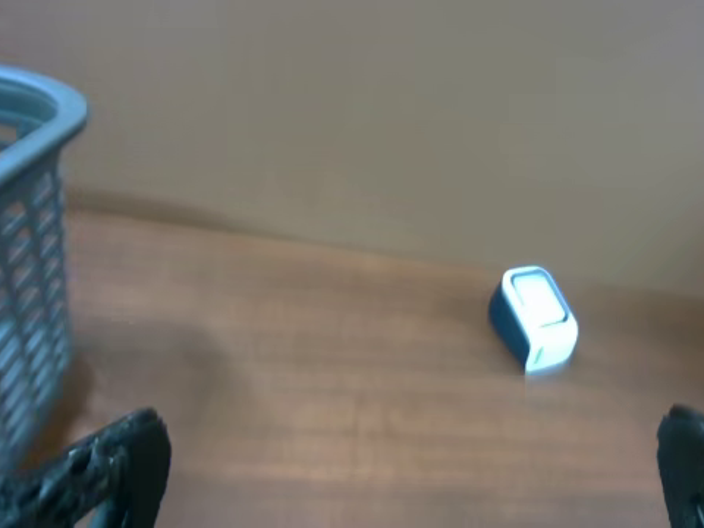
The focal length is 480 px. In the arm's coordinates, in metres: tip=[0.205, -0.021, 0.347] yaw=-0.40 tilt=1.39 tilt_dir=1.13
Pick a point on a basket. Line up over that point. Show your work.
Basket: at (6, 294)
Where the gripper would land: below the picture
Offset right in the picture: about -0.230 m
Offset up in the picture: about 0.172 m
Picture right, in the arm's axes = (cos(yaw), sin(yaw)) = (cos(-0.40), sin(-0.40)) = (0.921, -0.389)
Picture up, in the arm's axes = (-sin(yaw), cos(yaw)) = (0.389, 0.921)
Move = offset right * picture right + offset up * picture up = -0.230 * (0.921, -0.389) + 0.172 * (0.389, 0.921) = (-0.145, 0.248) m
New position = tip + move = (0.205, -0.021) + (-0.145, 0.248) = (0.060, 0.227) m
Length of the move = sqrt((-0.145)^2 + 0.248^2) = 0.287 m
Lined up to begin with (within 0.02 m)? 0.287 >= 0.02, so no
